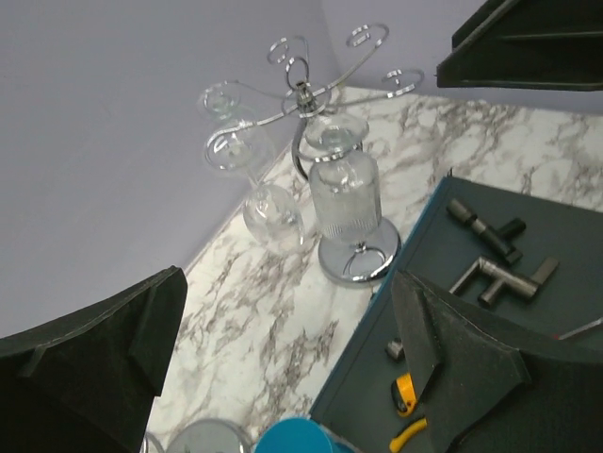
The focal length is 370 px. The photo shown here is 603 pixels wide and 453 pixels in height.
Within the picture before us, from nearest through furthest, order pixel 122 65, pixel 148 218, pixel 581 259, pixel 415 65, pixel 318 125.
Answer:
pixel 318 125
pixel 581 259
pixel 122 65
pixel 148 218
pixel 415 65

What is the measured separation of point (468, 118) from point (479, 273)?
39.5 centimetres

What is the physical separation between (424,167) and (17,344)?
72.4 centimetres

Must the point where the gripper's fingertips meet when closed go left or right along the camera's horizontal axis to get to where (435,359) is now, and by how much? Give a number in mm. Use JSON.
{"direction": "right", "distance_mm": 44}

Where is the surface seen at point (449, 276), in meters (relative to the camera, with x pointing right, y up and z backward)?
(0.210, -0.066, -0.531)

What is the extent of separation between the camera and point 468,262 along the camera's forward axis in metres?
0.535

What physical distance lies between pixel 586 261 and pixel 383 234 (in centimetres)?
28.5

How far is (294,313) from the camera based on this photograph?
62.4cm

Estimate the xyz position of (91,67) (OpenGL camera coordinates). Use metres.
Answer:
(-0.301, 0.231, -0.516)

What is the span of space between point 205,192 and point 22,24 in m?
0.378

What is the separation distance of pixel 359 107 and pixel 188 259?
52.9 centimetres

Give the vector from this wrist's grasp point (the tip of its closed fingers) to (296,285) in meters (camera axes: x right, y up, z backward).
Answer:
(-0.008, -0.077, -0.505)

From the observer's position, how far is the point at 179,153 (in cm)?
67.2

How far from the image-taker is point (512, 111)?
0.734 meters

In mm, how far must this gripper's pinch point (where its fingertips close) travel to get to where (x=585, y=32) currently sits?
174

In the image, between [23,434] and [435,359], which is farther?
[435,359]

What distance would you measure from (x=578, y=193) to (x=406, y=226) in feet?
0.903

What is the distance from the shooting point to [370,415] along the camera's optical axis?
46.0 cm

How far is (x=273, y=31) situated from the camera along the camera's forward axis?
2.494ft

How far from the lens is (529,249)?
0.517 metres

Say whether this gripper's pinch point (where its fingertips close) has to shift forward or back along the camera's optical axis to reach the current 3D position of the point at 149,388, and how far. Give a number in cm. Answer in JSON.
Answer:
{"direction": "back", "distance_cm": 3.2}

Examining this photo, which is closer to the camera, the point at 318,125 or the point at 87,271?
the point at 318,125

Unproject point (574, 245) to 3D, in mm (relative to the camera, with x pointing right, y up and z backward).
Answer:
(370, -20, -501)

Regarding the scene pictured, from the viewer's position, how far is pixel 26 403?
66 mm

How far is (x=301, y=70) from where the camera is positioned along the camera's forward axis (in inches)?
33.83

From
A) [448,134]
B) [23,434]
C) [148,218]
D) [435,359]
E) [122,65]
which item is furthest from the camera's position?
[448,134]

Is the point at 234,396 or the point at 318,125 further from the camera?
the point at 234,396
